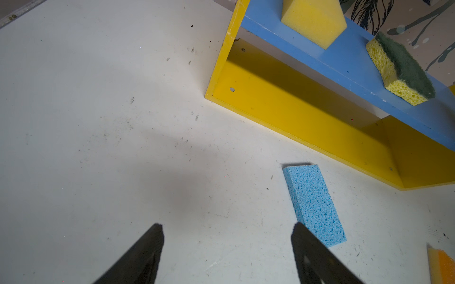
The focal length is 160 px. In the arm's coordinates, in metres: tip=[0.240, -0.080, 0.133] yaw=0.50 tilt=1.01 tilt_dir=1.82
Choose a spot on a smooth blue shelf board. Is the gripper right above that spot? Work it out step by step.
Smooth blue shelf board: at (343, 63)
Where the gripper would land: (189, 230)
Gap right in the picture ≈ 0.160 m
Gap up in the picture ≈ 0.184 m
Picture right, in the arm's axes = (cos(yaw), sin(yaw)) = (cos(0.50), sin(0.50)) = (0.878, 0.479)
Picture up, in the arm's axes = (-sin(yaw), cos(yaw)) = (-0.479, 0.878)
Move = gap right · picture right + gap up · picture up = 0.160 · (0.878, 0.479) + 0.184 · (-0.479, 0.878) = (0.052, 0.238) m
Goal = tip + move = (0.240, -0.080) + (0.052, 0.238) = (0.292, 0.158) m
Length of the move = √(0.052² + 0.238²) = 0.244 m
Lined up (within 0.02 m)? 0.244 ≥ 0.02, so no
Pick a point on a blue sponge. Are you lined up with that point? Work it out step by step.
Blue sponge: at (315, 209)
Where the gripper would land: (189, 230)
Gap right in the picture ≈ 0.198 m
Gap up in the picture ≈ 0.027 m
Picture right, in the arm's axes = (cos(yaw), sin(yaw)) = (cos(0.50), sin(0.50)) = (0.878, 0.479)
Picture up, in the arm's axes = (-sin(yaw), cos(yaw)) = (-0.479, 0.878)
Move = gap right · picture right + gap up · picture up = 0.198 · (0.878, 0.479) + 0.027 · (-0.479, 0.878) = (0.161, 0.119) m
Goal = tip + move = (0.240, -0.080) + (0.161, 0.119) = (0.401, 0.039) m
Length of the move = √(0.161² + 0.119²) = 0.200 m
Lined up (within 0.02 m)? 0.200 ≥ 0.02, so no
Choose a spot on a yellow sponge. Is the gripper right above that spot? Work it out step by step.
Yellow sponge: at (315, 18)
Where the gripper would land: (189, 230)
Gap right in the picture ≈ 0.095 m
Gap up in the picture ≈ 0.205 m
Picture right, in the arm's axes = (cos(yaw), sin(yaw)) = (cos(0.50), sin(0.50)) = (0.878, 0.479)
Picture up, in the arm's axes = (-sin(yaw), cos(yaw)) = (-0.479, 0.878)
Move = gap right · picture right + gap up · picture up = 0.095 · (0.878, 0.479) + 0.205 · (-0.479, 0.878) = (-0.015, 0.225) m
Goal = tip + move = (0.240, -0.080) + (-0.015, 0.225) = (0.225, 0.145) m
Length of the move = √((-0.015)² + 0.225²) = 0.225 m
Lined up (within 0.02 m)? 0.225 ≥ 0.02, so no
